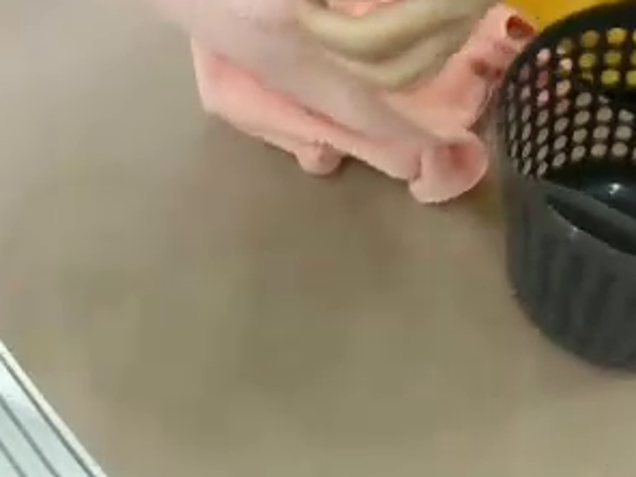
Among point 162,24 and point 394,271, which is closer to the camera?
point 394,271

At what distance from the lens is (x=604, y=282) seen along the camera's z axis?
0.476m

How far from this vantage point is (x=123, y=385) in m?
0.660

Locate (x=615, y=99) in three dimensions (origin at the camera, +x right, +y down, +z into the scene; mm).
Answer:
(250, -121, 621)

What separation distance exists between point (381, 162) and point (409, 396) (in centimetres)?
22.2

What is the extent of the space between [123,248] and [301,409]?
0.245 metres

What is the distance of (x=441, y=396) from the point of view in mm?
619

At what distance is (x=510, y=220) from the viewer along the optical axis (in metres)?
0.561

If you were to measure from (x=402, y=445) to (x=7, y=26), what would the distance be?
0.753m

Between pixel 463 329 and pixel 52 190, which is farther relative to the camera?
pixel 52 190

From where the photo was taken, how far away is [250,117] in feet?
2.442

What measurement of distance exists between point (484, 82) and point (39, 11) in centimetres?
59.6

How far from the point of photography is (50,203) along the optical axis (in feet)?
2.573

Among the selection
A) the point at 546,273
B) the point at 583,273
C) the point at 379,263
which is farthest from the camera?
the point at 379,263

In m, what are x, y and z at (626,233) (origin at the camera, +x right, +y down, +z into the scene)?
(0.278, -0.008, 0.667)

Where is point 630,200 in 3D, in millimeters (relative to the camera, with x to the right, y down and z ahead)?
(291, -39, 687)

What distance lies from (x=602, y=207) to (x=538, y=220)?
23.0cm

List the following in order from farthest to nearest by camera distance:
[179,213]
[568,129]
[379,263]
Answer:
1. [179,213]
2. [379,263]
3. [568,129]

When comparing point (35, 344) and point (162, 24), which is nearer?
point (35, 344)

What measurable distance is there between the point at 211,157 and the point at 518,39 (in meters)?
0.326

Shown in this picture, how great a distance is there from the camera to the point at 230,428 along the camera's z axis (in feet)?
2.058

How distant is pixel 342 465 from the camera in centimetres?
59.9

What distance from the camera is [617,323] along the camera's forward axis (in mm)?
513
